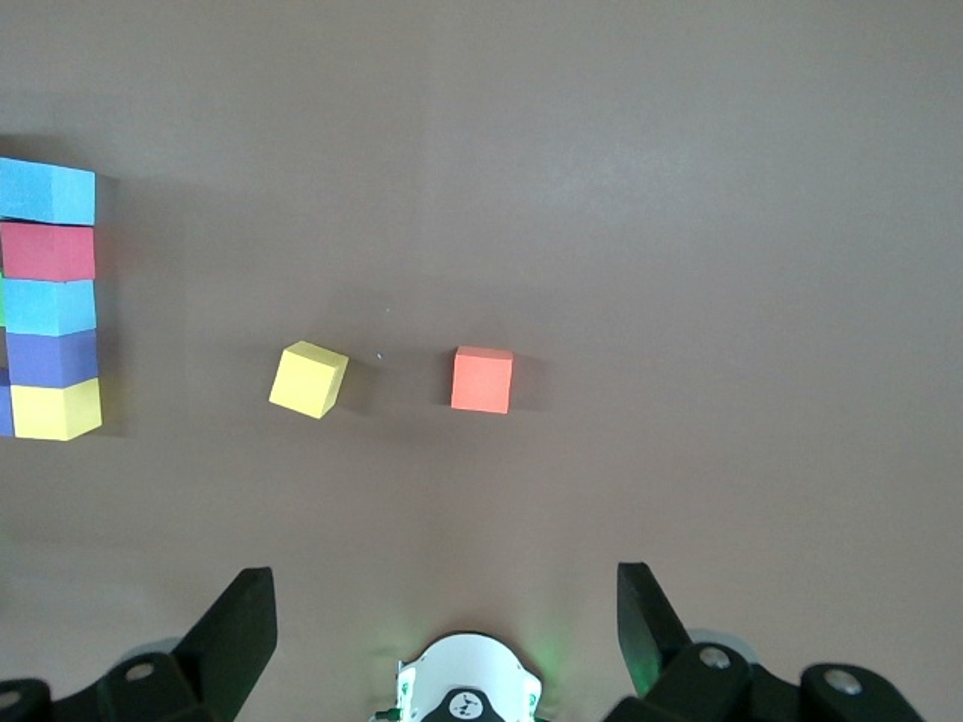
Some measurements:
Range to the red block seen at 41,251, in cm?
Roughly 61.5 centimeters from the viewpoint.
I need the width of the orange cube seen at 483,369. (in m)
0.058 meters or so.
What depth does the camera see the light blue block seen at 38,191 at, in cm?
Around 60.1 centimeters.
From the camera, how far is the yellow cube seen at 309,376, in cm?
Its depth is about 63.2 centimeters.
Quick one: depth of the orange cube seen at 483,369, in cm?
62.6 centimeters or so.
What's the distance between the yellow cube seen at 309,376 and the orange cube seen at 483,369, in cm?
Around 19.0 centimeters, point to point.
